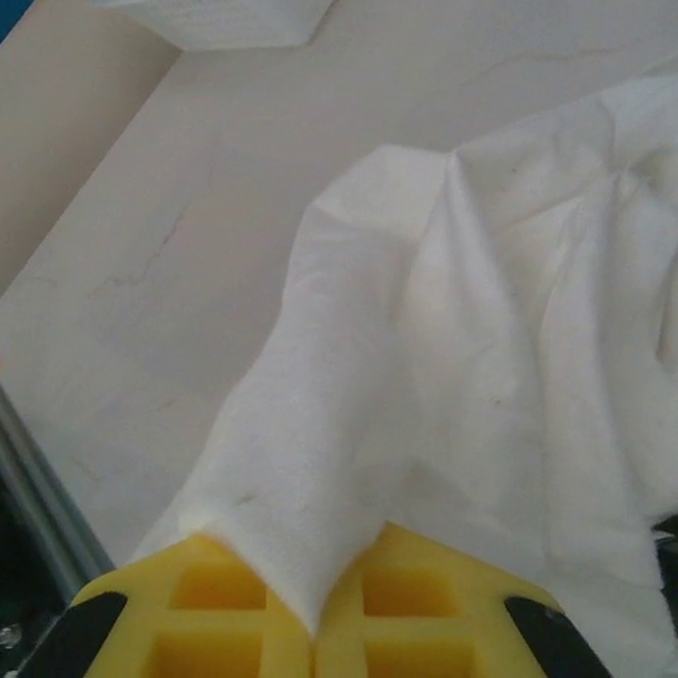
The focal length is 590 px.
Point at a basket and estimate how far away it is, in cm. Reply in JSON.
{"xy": [205, 8], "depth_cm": 47.5}
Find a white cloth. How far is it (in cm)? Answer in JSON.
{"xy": [588, 369], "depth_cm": 17.4}
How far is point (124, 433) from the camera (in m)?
0.411
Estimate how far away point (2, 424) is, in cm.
50.4
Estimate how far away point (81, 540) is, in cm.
38.8
